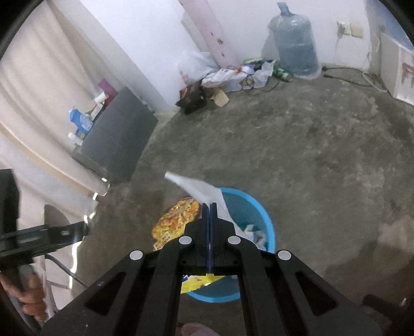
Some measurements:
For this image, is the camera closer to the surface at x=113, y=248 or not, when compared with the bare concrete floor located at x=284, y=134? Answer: No.
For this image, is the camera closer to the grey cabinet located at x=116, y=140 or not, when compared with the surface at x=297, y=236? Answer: No.
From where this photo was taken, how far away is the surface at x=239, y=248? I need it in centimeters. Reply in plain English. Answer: Along the camera's viewing axis, the surface at x=239, y=248 is 6.8 cm out.
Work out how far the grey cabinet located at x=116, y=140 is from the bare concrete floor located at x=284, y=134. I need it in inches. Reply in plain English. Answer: The grey cabinet located at x=116, y=140 and the bare concrete floor located at x=284, y=134 sit about 36.0 in from each other.
